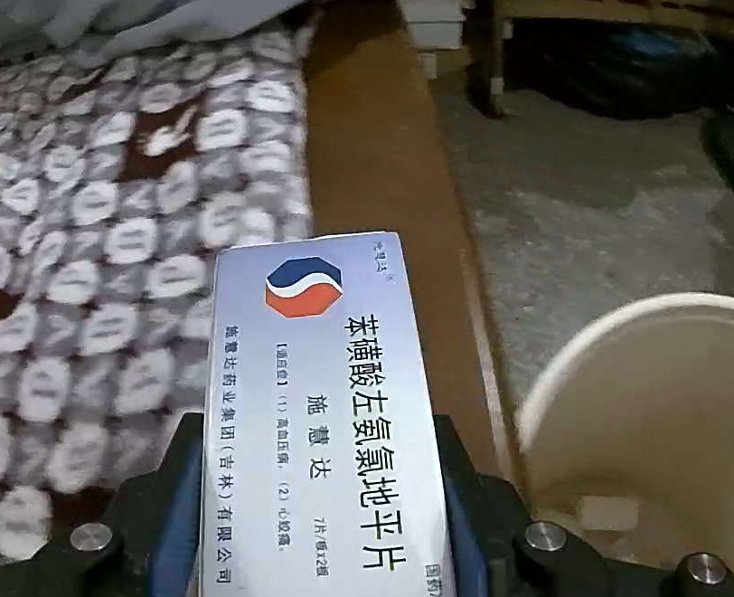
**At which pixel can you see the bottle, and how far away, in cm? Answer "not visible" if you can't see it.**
not visible

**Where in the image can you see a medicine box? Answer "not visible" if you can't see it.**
327,461

